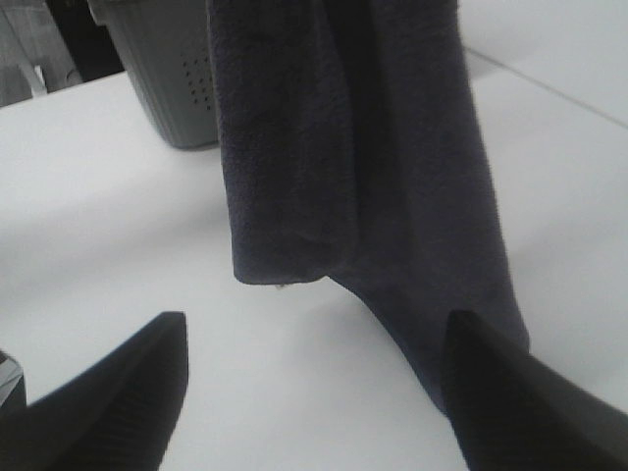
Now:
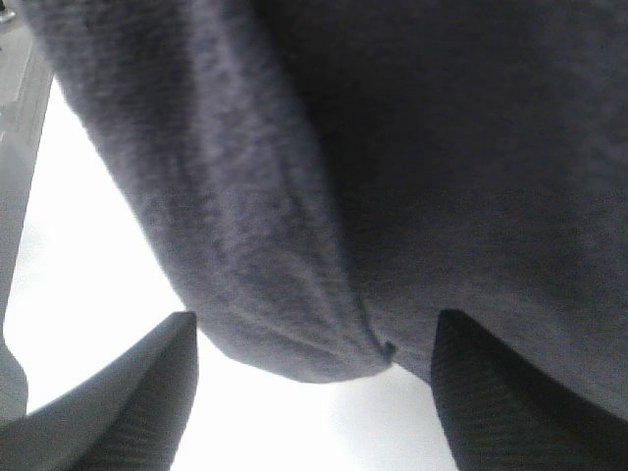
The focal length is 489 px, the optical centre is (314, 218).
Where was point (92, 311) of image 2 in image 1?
[80, 290]
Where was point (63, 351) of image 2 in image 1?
[61, 320]
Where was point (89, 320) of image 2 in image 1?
[79, 296]
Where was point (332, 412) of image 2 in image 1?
[280, 324]
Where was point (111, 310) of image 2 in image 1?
[97, 287]
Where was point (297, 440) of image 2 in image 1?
[258, 344]
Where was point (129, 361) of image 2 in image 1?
on the gripper
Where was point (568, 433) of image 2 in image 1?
on the gripper
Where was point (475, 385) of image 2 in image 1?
on the gripper
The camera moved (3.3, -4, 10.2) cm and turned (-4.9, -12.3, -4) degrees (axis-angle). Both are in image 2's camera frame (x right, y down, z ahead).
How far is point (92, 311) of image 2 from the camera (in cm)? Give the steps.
Match in image 1: (80, 290)
Lens distortion: small
With the camera's turn undone = (80, 290) rotated by (4.9, 12.3, 4) degrees = (197, 232)
Disparity in x = 197 − 92 = 105 px
Pixels from centre = 197 − 314 = -117 px
Depth = (focal length × move right − pixels from centre × move ahead) ÷ disparity = (489 × 3.3 − (-117) × 10.2) ÷ 105 = (1613.7 − (-1193.4)) ÷ 105 = 2807.1 ÷ 105 = 26.7 cm
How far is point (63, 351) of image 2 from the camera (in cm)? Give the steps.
Match in image 1: (61, 320)
Lens distortion: small
With the camera's turn undone = (61, 320) rotated by (4.9, 12.3, 4) degrees = (180, 258)
Disparity in x = 180 − 63 = 117 px
Pixels from centre = 180 − 314 = -134 px
Depth = (focal length × move right − pixels from centre × move ahead) ÷ disparity = (489 × 3.3 − (-134) × 10.2) ÷ 117 = (1613.7 − (-1366.8)) ÷ 117 = 2980.5 ÷ 117 = 25.5 cm
